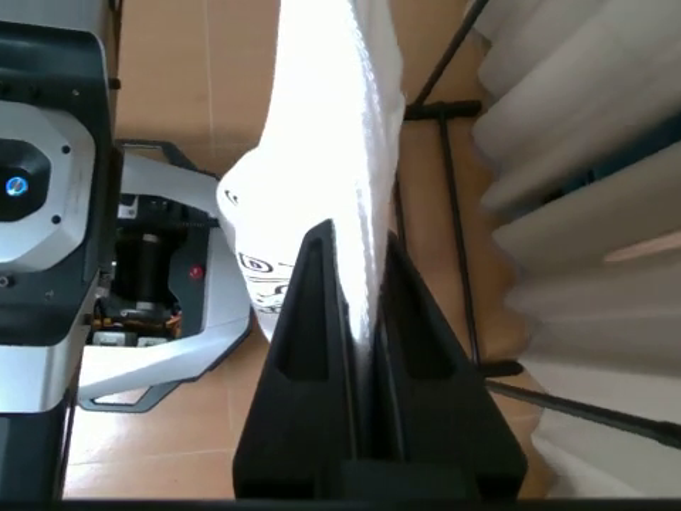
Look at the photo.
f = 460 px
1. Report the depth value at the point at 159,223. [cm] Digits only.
102.8
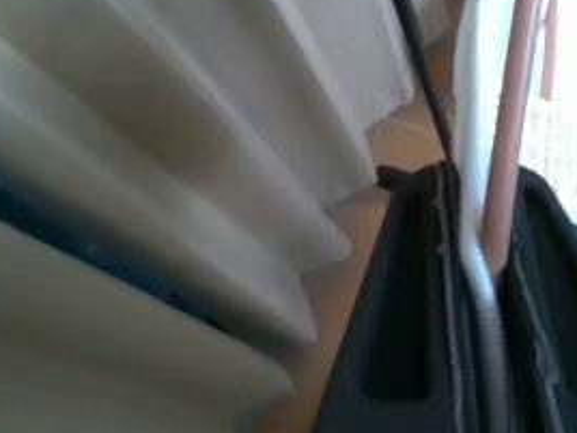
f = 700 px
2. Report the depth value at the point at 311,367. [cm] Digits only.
136.1
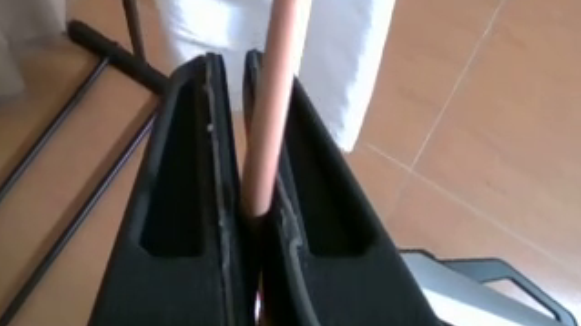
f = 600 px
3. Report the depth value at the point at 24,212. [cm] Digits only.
114.0
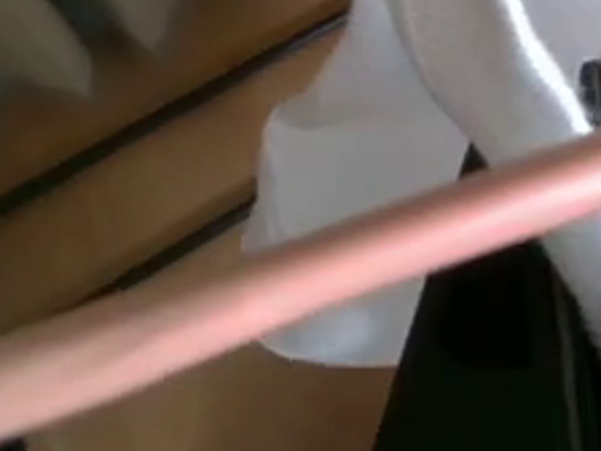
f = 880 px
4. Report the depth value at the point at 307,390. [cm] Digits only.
111.5
